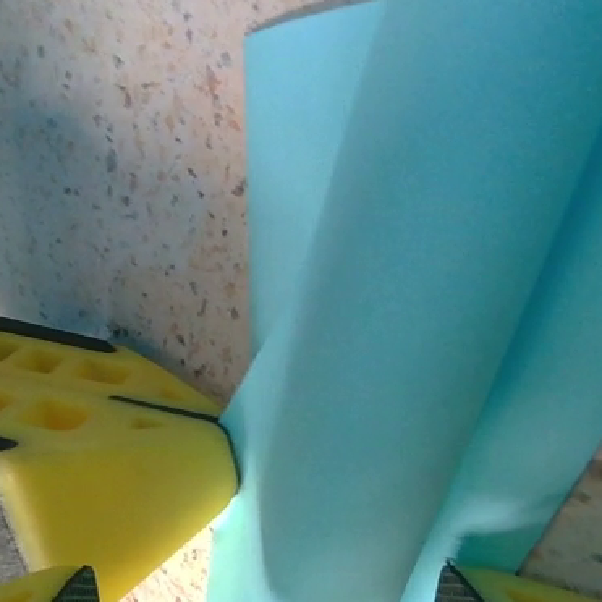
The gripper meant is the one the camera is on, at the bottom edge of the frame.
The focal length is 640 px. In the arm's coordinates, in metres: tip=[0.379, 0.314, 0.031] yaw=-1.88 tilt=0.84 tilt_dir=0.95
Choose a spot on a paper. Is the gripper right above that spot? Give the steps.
Paper: at (450, 292)
Going straight down, the gripper lands at: (321, 567)
Offset right in the picture ≈ 0.019 m
Offset up in the picture ≈ 0.046 m
Picture right, in the arm's axes = (cos(yaw), sin(yaw)) = (cos(-1.88), sin(-1.88)) = (-0.304, -0.953)
Picture up, in the arm's axes = (-sin(yaw), cos(yaw)) = (0.953, -0.304)
Move = offset right · picture right + offset up · picture up = 0.019 · (-0.304, -0.953) + 0.046 · (0.953, -0.304) = (0.038, -0.032) m
New position = tip + move = (0.379, 0.314) + (0.038, -0.032) = (0.417, 0.282) m
Length of the move = √(0.038² + (-0.032)²) = 0.050 m
Lined up (within 0.02 m)? 0.050 ≥ 0.02, so no
